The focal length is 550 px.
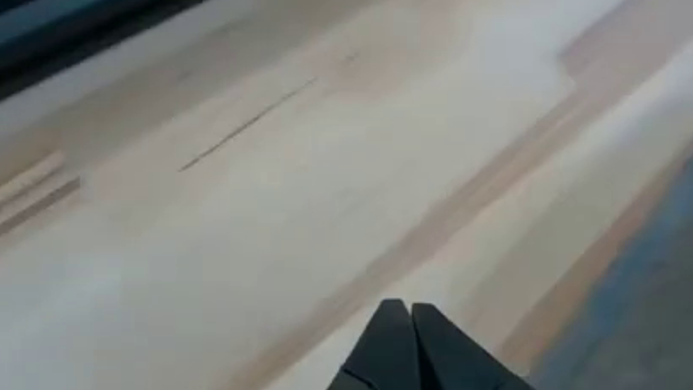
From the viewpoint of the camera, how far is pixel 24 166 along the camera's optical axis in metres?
0.140

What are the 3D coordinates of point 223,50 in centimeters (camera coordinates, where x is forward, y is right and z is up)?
(16.4, -3.5, 4.1)

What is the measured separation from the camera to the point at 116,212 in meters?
0.143

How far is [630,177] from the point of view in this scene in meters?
0.193

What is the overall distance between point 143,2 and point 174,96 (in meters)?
0.026

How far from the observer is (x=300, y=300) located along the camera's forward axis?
0.488 ft

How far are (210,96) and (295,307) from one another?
0.064 m

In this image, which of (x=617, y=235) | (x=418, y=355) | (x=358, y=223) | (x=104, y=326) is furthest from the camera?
(x=617, y=235)

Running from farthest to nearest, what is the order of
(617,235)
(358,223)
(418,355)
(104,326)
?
(617,235) → (358,223) → (104,326) → (418,355)

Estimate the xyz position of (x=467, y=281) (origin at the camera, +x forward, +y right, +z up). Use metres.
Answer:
(0.164, 0.037, -0.026)

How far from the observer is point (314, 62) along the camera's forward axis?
6.76 inches

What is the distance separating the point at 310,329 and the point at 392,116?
70 mm

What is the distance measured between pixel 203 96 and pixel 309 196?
1.60 inches

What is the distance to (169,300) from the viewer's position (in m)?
0.140

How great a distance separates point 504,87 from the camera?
7.46 inches

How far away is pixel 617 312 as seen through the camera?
0.561 feet

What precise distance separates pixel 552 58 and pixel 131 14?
13.9 centimetres

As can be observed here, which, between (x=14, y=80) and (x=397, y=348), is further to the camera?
(x=14, y=80)

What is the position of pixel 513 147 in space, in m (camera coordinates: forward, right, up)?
(0.183, 0.056, 0.016)

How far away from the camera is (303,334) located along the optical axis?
0.480 feet

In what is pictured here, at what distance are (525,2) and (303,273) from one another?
0.130 meters

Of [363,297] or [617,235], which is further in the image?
[617,235]
